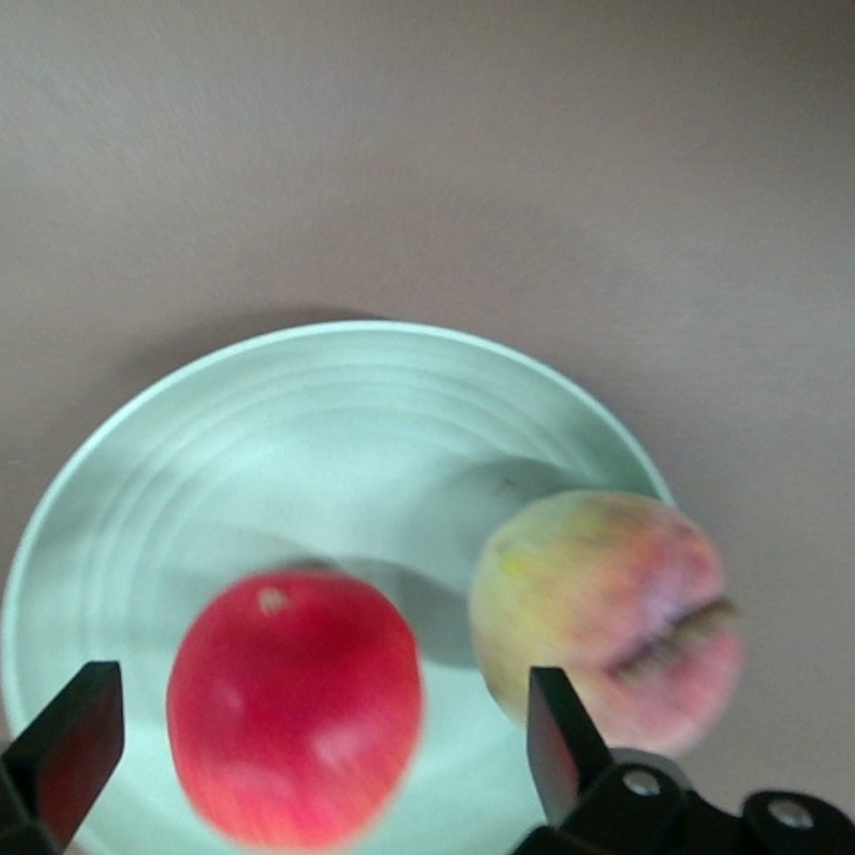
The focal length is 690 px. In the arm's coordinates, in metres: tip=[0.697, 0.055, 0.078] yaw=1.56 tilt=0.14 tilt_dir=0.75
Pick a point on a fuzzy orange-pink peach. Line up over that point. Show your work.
Fuzzy orange-pink peach: pixel (608, 615)
Where the gripper would land: (330, 665)
Offset right in the picture ≈ 0.074 m
Offset up in the picture ≈ 0.005 m
Picture right, in the arm's axes = (cos(yaw), sin(yaw)) = (cos(1.56), sin(1.56)) = (0.011, 1.000)
Picture up, in the arm's axes = (-sin(yaw), cos(yaw)) = (-1.000, 0.011)
Move = offset right × picture right + offset up × picture up = 0.074 × (0.011, 1.000) + 0.005 × (-1.000, 0.011) = (-0.004, 0.074) m
New position = tip + move = (0.697, 0.055) + (-0.004, 0.074) = (0.693, 0.129) m
Length of the move = √((-0.004)² + 0.074²) = 0.074 m
Lined up already (within 0.02 m)? 0.074 ≥ 0.02, so no
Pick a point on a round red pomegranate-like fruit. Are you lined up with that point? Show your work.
Round red pomegranate-like fruit: pixel (296, 706)
Where the gripper would land: (330, 665)
Offset right in the picture ≈ -0.009 m
Offset up in the picture ≈ -0.006 m
Picture right, in the arm's axes = (cos(yaw), sin(yaw)) = (cos(1.56), sin(1.56)) = (0.011, 1.000)
Picture up, in the arm's axes = (-sin(yaw), cos(yaw)) = (-1.000, 0.011)
Move = offset right × picture right + offset up × picture up = -0.009 × (0.011, 1.000) + (-0.006) × (-1.000, 0.011) = (0.006, -0.009) m
New position = tip + move = (0.697, 0.055) + (0.006, -0.009) = (0.703, 0.046) m
Length of the move = √(0.006² + (-0.009)²) = 0.011 m
Lined up (within 0.02 m)? 0.011 < 0.02, so yes
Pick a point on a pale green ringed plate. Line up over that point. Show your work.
Pale green ringed plate: pixel (248, 428)
Where the gripper would land: (330, 665)
Offset right in the picture ≈ -0.023 m
Offset up in the picture ≈ 0.048 m
Picture right, in the arm's axes = (cos(yaw), sin(yaw)) = (cos(1.56), sin(1.56)) = (0.011, 1.000)
Picture up, in the arm's axes = (-sin(yaw), cos(yaw)) = (-1.000, 0.011)
Move = offset right × picture right + offset up × picture up = -0.023 × (0.011, 1.000) + 0.048 × (-1.000, 0.011) = (-0.048, -0.022) m
New position = tip + move = (0.697, 0.055) + (-0.048, -0.022) = (0.649, 0.033) m
Length of the move = √((-0.048)² + (-0.022)²) = 0.053 m
Lined up already (within 0.02 m)? 0.053 ≥ 0.02, so no
